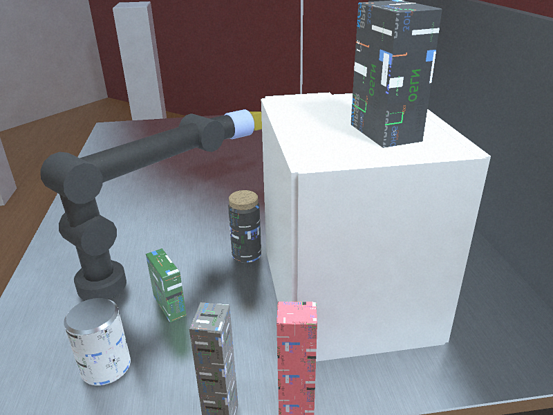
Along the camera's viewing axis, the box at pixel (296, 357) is 58.1 centimeters out.
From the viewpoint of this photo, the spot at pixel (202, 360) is 56.3 centimeters away.
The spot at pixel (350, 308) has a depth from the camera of 68.7 centimeters.
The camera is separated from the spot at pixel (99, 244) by 81.4 centimeters.
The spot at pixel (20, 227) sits 256.1 centimeters from the camera.
